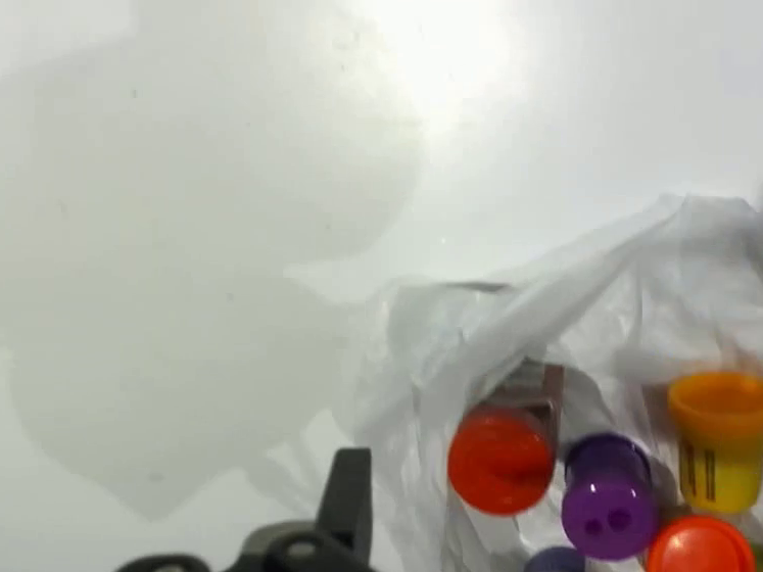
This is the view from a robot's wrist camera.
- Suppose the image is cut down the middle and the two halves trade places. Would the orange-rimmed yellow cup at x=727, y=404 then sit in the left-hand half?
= yes
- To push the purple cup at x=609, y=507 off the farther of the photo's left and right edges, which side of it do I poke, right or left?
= right
